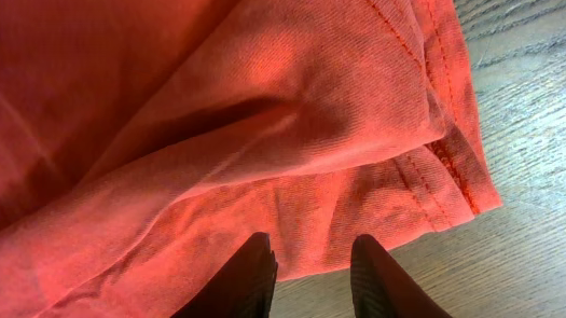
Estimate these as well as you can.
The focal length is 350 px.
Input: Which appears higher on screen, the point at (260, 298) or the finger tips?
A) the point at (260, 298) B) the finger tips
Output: B
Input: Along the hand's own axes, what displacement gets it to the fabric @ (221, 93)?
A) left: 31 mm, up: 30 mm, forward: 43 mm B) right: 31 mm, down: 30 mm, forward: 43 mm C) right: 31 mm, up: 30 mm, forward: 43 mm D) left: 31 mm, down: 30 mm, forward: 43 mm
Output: A
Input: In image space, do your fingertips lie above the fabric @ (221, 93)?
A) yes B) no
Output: B
